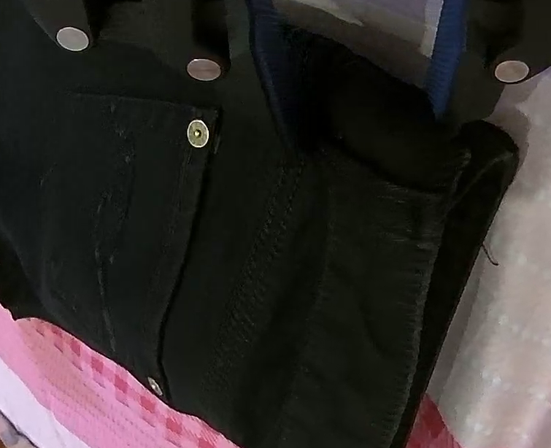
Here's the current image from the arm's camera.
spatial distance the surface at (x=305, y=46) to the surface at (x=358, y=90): 0.9 in
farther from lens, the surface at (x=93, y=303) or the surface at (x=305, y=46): the surface at (x=93, y=303)
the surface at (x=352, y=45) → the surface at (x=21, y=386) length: 19.8 in
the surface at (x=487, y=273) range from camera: 5.2 in
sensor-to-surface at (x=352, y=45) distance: 5.3 in
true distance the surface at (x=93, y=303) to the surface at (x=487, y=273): 7.0 in
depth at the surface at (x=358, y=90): 4.3 in
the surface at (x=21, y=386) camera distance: 17.2 in
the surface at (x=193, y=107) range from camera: 6.0 in
